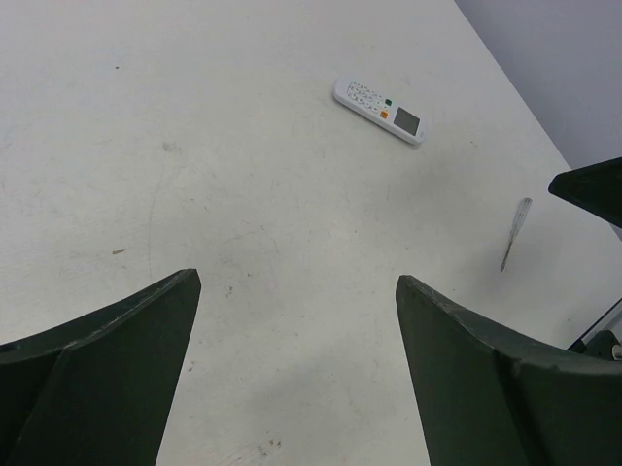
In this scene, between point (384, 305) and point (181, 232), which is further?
point (384, 305)

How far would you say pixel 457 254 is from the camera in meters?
0.506

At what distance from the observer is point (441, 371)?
0.324ft

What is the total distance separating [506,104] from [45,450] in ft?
2.501

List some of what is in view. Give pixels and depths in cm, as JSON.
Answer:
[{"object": "long thin pale stick", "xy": [515, 233], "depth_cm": 55.7}, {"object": "white remote", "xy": [379, 110], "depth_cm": 52.1}]

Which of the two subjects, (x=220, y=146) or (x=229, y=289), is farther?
(x=220, y=146)

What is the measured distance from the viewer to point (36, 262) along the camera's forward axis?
33.9 cm

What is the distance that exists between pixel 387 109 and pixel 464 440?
50.0 centimetres

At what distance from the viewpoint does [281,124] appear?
0.483 m

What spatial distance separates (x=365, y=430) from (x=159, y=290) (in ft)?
1.109

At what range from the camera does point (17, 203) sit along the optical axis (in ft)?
1.149

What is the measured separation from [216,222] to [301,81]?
0.244 meters

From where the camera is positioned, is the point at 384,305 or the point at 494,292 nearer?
the point at 384,305

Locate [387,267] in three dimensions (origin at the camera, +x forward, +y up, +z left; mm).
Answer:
(462, -36, -94)

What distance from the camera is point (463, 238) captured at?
20.45 inches

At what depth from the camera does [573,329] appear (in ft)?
1.741

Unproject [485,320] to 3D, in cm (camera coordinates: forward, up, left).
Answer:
(9.8, -2.1, -4.5)

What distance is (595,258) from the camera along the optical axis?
599 millimetres
